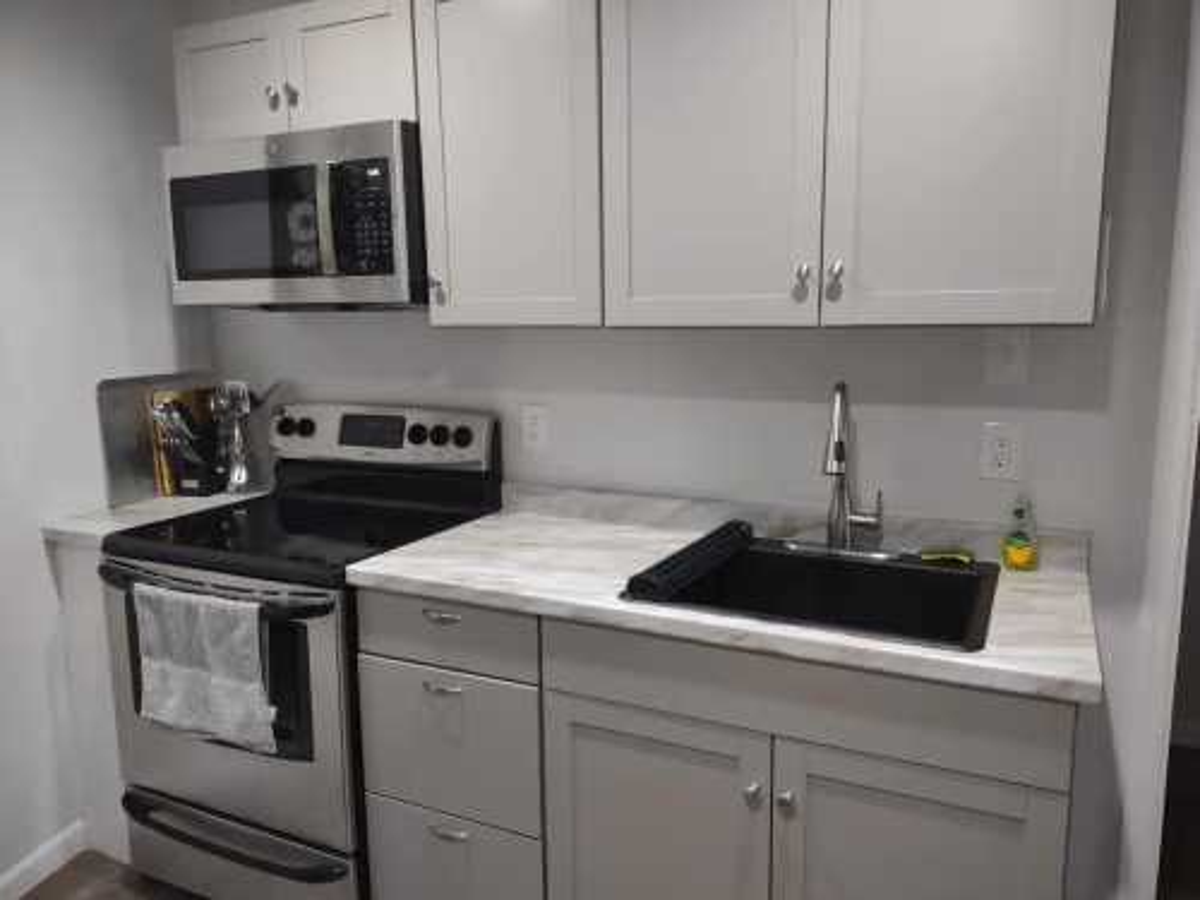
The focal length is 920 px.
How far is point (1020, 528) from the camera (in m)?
1.760
